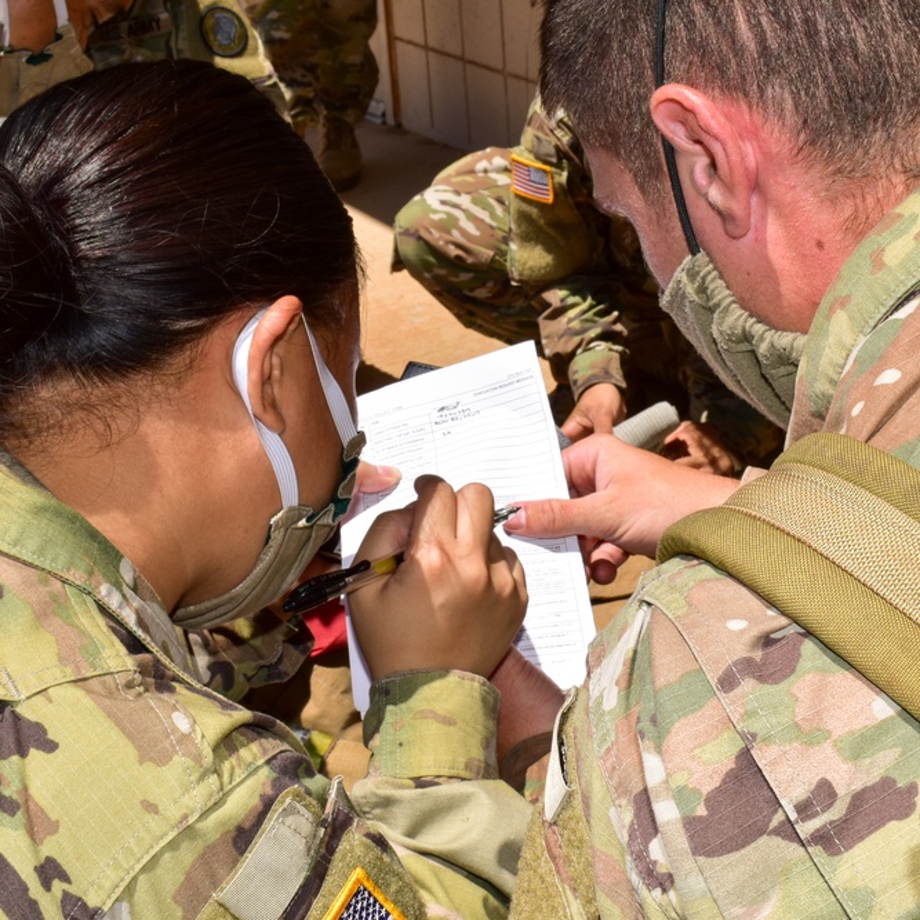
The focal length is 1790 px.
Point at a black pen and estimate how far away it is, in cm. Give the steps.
Position in the image: (356, 574)
Endpoints: (282, 607), (519, 508)
Span in the image = √((519 - 282)² + (607 - 508)²) = 257 px
Actual span ≈ 13.9 cm
Depth = focal length · actual span / span in the image = 1790 · 13.9 / 257 = 96.8 cm
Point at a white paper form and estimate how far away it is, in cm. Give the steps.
Position in the image: (494, 455)
Endpoints: (436, 373), (568, 684)
Span in the image = √((568 - 436)² + (684 - 373)²) = 338 px
Actual span ≈ 21.4 cm
Depth = focal length · actual span / span in the image = 1790 · 21.4 / 338 = 113.3 cm
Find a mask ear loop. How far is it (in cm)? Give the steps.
Position in the image: (272, 436)
Endpoints: (264, 309), (298, 504)
Span in the image = √((298 - 264)² + (504 - 309)²) = 198 px
Actual span ≈ 9.8 cm
Depth = focal length · actual span / span in the image = 1790 · 9.8 / 198 = 88.6 cm
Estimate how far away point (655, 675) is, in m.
0.761
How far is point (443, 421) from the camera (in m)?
1.161
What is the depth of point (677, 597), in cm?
76.9
